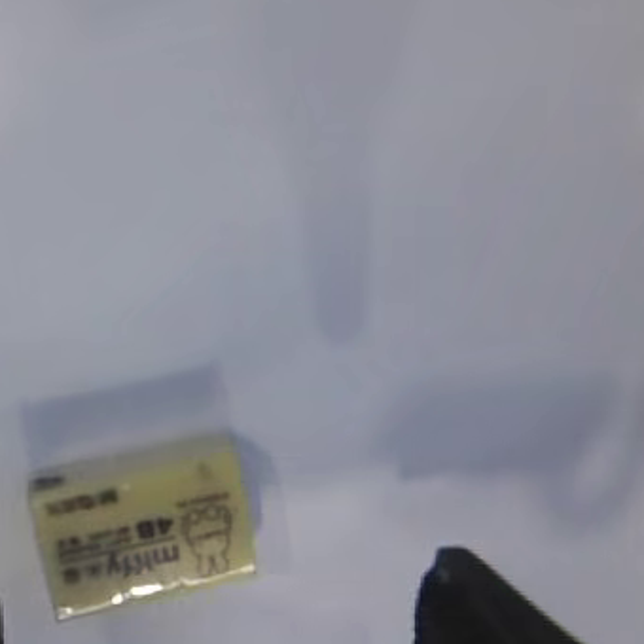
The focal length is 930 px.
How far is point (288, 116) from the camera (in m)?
0.135
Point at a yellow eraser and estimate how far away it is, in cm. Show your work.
Position in the image: (148, 523)
Opposite edges: (41, 548), (247, 499)
Apparent span = √((247 − 41)² + (548 − 499)²) = 212 px
Physical span ≈ 3.2 cm
Distance from the camera = focal length × physical span / apparent span = 930 × 3.2 / 212 = 14.0 cm
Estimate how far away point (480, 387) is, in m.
0.152
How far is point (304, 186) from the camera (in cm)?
13.8
